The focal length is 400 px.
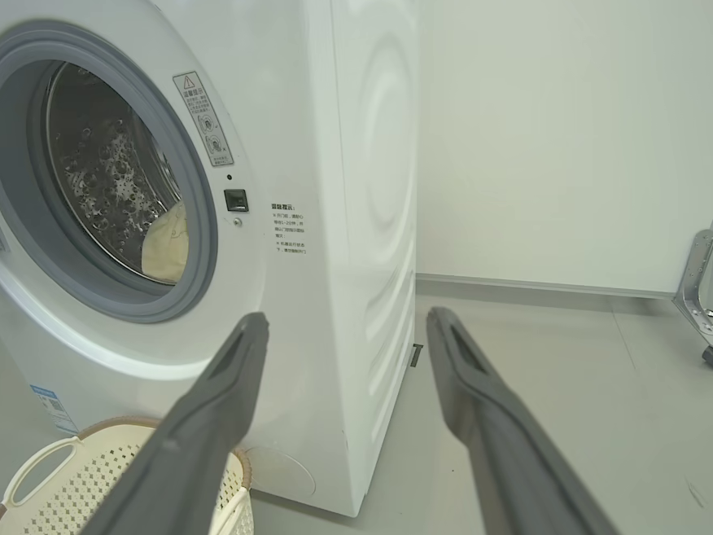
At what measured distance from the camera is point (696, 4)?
701 mm

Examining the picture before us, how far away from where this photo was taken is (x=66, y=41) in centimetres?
35.4

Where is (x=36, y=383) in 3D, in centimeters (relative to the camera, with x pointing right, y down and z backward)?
(-53.1, 19.2, -64.7)

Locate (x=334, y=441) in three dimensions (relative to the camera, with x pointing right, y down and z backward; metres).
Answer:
(-0.025, 0.206, -0.474)

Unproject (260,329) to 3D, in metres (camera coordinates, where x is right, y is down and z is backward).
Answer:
(-0.024, 0.016, -0.101)

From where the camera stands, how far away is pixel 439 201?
971 millimetres

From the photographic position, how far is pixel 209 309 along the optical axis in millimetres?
460

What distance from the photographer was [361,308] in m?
0.466

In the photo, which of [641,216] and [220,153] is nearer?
[220,153]

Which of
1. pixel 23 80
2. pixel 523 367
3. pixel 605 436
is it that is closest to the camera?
pixel 23 80

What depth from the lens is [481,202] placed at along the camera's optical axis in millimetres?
947

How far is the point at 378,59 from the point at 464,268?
0.696 m

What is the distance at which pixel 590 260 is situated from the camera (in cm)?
94.7

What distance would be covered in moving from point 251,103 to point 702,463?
2.682ft

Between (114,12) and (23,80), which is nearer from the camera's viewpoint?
(114,12)

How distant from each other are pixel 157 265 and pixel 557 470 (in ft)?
2.017

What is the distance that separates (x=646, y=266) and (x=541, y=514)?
42.11 inches

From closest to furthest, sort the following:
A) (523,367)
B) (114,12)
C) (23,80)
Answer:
1. (114,12)
2. (23,80)
3. (523,367)

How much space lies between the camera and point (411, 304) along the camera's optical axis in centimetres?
79.7

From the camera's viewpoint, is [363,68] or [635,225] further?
[635,225]

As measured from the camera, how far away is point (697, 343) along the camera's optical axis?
0.874 metres

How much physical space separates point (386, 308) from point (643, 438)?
49.9 centimetres

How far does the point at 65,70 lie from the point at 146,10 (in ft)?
0.762
